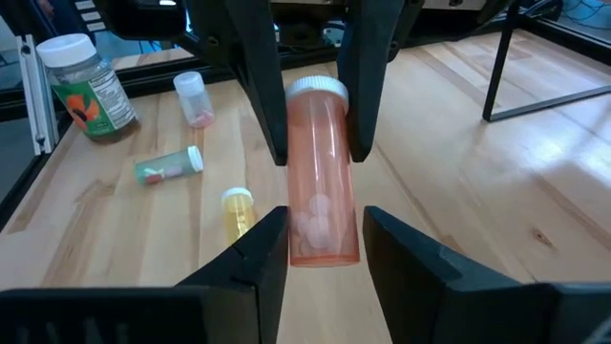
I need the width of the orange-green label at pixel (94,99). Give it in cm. Around 6.1 cm.
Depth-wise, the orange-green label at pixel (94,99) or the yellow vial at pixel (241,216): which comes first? The yellow vial.
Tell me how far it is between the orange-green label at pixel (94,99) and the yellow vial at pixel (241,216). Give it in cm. Around 22.8 cm.
